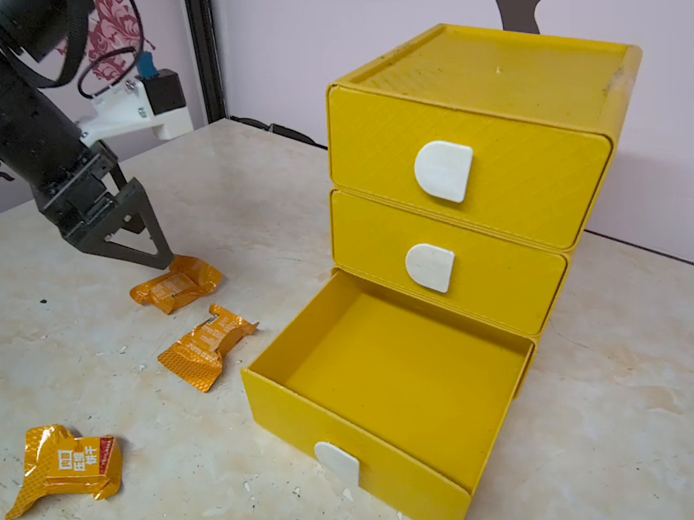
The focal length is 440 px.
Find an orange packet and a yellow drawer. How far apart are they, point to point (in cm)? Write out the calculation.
Orange packet: at (193, 357), depth ≈ 42.4 cm
Yellow drawer: at (476, 123), depth ≈ 27.7 cm
Gap in the image plane ≈ 27.3 cm
Depth gap = 42.4 - 27.7 = 14.7 cm
Distance = √(gap in the image plane² + depth gap²) = √(27.3² + 14.7²) = 31.0 cm
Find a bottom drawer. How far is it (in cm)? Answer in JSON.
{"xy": [384, 376], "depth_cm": 41.7}
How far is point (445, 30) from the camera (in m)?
0.421
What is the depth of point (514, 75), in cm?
33.6
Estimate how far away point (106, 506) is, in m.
0.331
